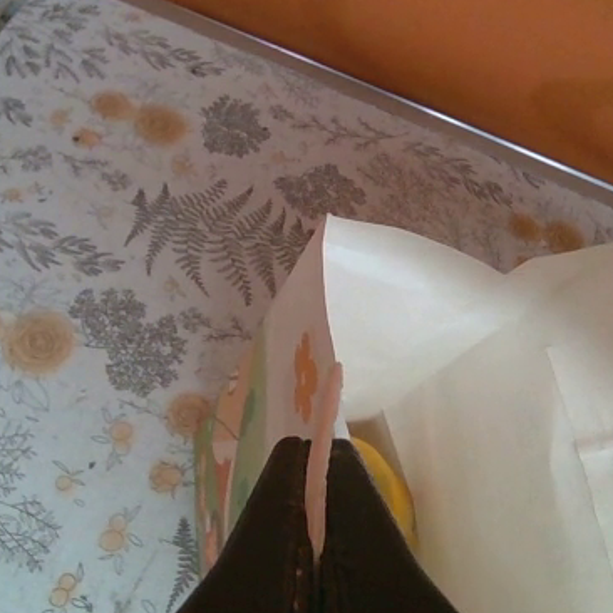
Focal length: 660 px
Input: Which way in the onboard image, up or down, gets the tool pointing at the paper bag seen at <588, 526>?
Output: down
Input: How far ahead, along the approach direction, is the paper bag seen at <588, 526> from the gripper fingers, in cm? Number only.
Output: 7.2
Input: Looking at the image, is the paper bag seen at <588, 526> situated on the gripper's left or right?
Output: right
